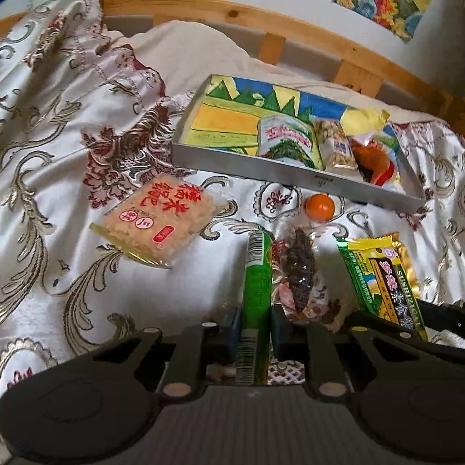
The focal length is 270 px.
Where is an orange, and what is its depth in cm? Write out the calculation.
Pixel: (320, 206)
Endpoints: (319, 193), (319, 223)
Span in pixels = 223 − 193 = 30 px
Physical span ≈ 3.5 cm
Depth = focal length × physical span / span in pixels = 270 × 3.5 / 30 = 31.5 cm
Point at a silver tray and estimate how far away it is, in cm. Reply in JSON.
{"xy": [289, 172], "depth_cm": 30.6}
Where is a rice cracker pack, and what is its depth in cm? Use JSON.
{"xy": [160, 222], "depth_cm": 21.2}
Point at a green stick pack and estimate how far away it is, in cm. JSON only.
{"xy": [258, 279], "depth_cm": 16.3}
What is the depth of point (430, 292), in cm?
26.6
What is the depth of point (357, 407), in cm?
5.1
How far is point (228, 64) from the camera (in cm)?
43.2
